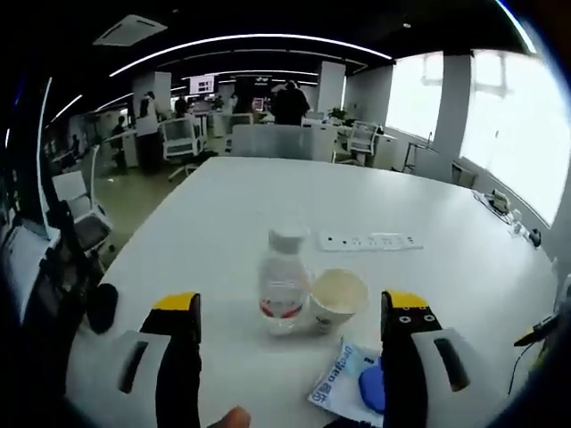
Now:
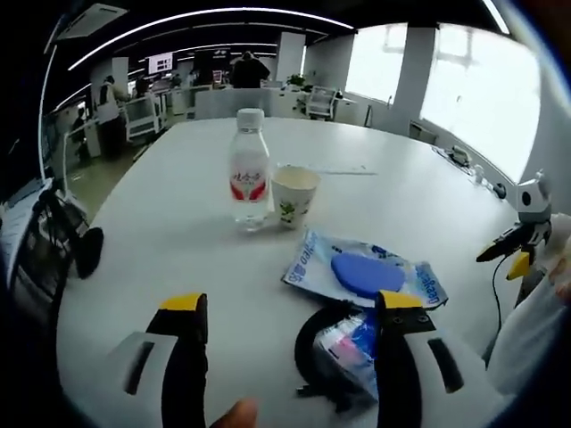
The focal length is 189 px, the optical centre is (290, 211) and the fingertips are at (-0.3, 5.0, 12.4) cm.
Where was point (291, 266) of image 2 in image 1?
[317, 385]
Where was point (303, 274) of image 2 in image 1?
[328, 391]
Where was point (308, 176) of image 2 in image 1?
[350, 286]
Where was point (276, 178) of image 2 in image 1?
[315, 292]
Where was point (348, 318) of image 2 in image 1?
out of view
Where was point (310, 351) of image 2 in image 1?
out of view
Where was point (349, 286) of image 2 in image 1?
[371, 405]
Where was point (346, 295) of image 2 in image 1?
[366, 415]
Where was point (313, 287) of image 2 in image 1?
[336, 407]
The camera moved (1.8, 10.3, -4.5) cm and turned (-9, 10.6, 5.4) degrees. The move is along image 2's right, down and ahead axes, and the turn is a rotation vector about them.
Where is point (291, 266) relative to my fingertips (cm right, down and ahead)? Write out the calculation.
Match in image 1: (317, 385)
Lens distortion: too large to triangulate
Depth ~ 21.9 cm
Right of the camera = (x - centre x) * depth / focal length = (291 - 290) * 21.9 / 189 = 0.1 cm
Down from the camera = (y - centre y) * depth / focal length = (266 - 211) * 21.9 / 189 = 6.4 cm
Offset = (right, down, depth) - fingertips = (0.1, 6.4, 21.9) - (-0.3, 5.0, 12.4) = (0.4, 1.4, 9.5) cm
Between the fingers? no
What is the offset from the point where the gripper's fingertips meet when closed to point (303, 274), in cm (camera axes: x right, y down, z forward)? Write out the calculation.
Match in image 1: (328, 391)
Lens distortion: too large to triangulate
Depth ~ 21.9 cm
Right of the camera ~ 1.6 cm
Down from the camera ~ 7.5 cm
Offset = (right, down, depth) - fingertips = (1.6, 7.5, 21.9) - (-0.3, 5.0, 12.4) = (1.9, 2.5, 9.5) cm
Between the fingers? no
